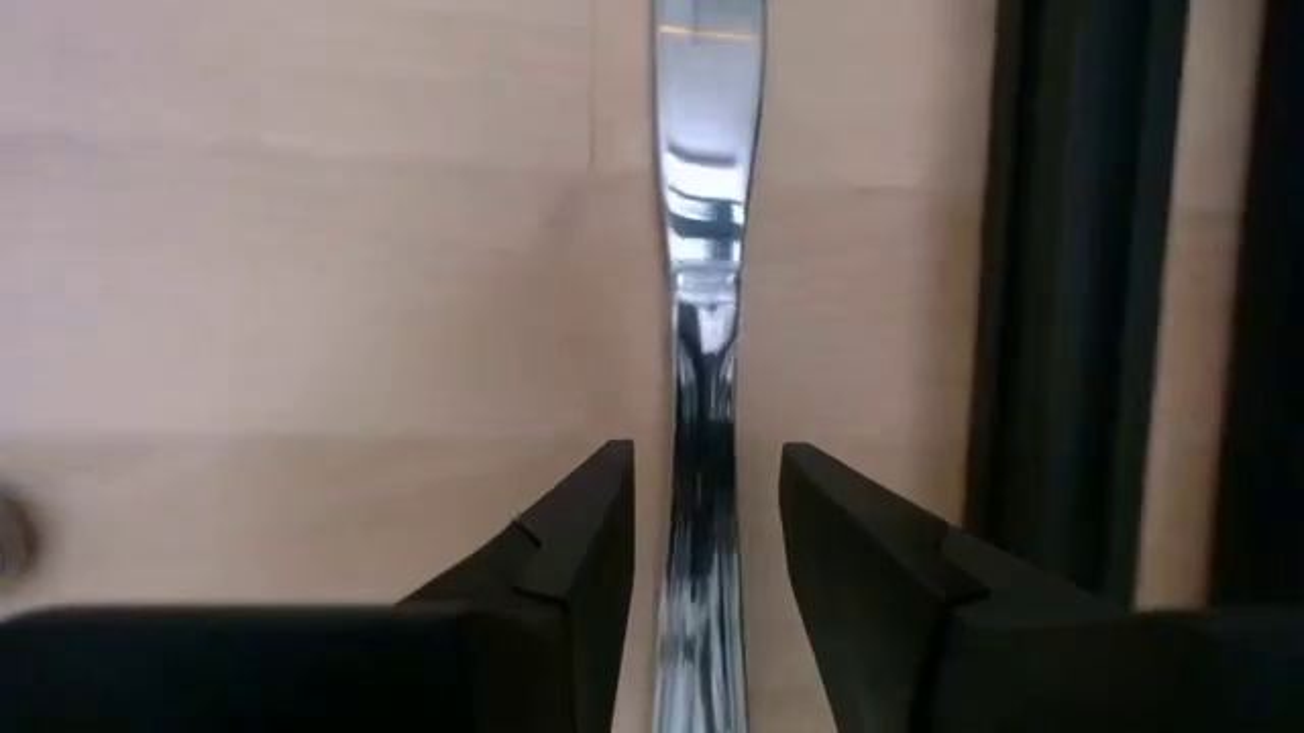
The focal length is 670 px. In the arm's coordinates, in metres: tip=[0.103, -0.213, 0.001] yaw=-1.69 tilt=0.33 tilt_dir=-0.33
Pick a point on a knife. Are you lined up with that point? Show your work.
Knife: pixel (703, 306)
Going straight down, the gripper lands at: (701, 464)
Offset right in the image ≈ 0.001 m
Offset up in the image ≈ 0.028 m
Image right, in the arm's axes = (cos(yaw), sin(yaw)) = (cos(-1.69), sin(-1.69)) = (-0.119, -0.993)
Image up, in the arm's axes = (-sin(yaw), cos(yaw)) = (0.993, -0.119)
Move = offset right · image right + offset up · image up = 0.001 · (-0.119, -0.993) + 0.028 · (0.993, -0.119) = (0.028, -0.004) m
Target = tip + move = (0.103, -0.213) + (0.028, -0.004) = (0.131, -0.217) m
Length of the move = √(0.028² + (-0.004)²) = 0.028 m
Lined up (within 0.02 m)? 0.028 ≥ 0.02, so no
